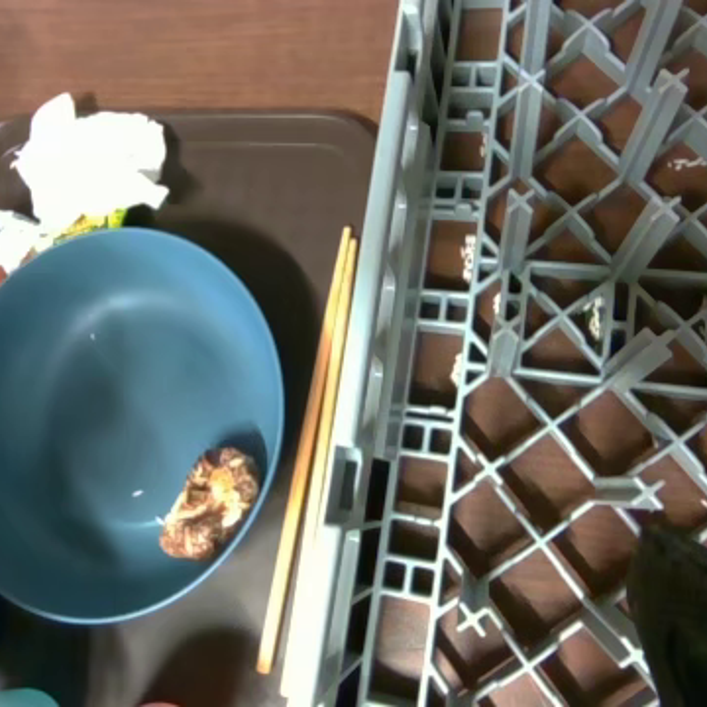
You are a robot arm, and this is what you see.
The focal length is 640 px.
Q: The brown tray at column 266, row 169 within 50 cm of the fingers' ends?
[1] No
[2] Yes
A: 2
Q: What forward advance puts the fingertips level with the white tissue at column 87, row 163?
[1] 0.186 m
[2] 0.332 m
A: 2
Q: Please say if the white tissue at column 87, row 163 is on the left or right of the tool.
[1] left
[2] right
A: 1
